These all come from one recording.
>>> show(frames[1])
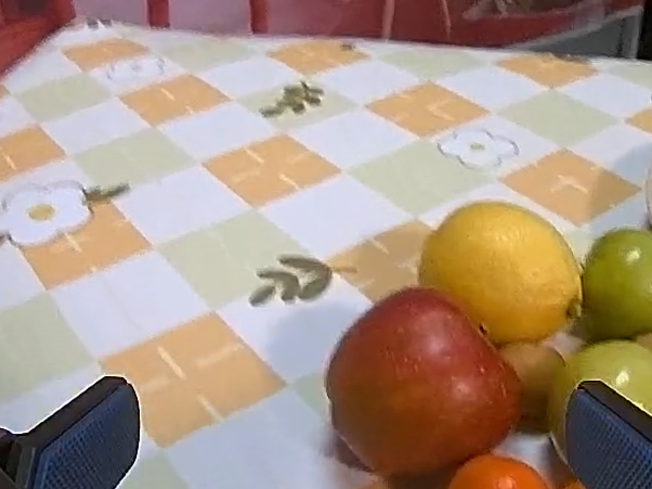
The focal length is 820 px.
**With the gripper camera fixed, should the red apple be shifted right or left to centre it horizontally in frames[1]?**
Left

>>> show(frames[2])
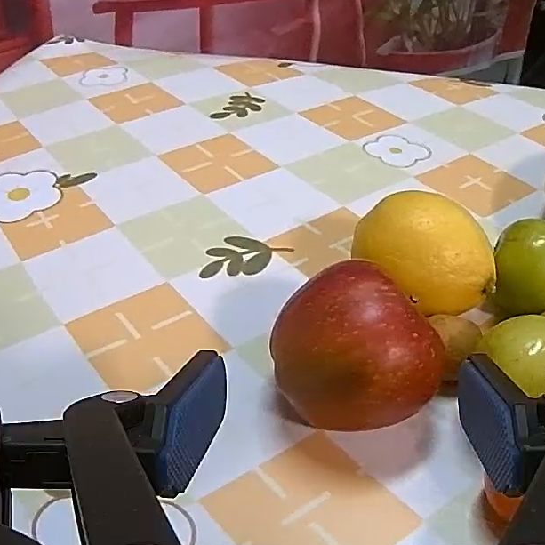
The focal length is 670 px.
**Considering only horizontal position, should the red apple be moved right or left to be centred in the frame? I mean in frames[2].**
Left

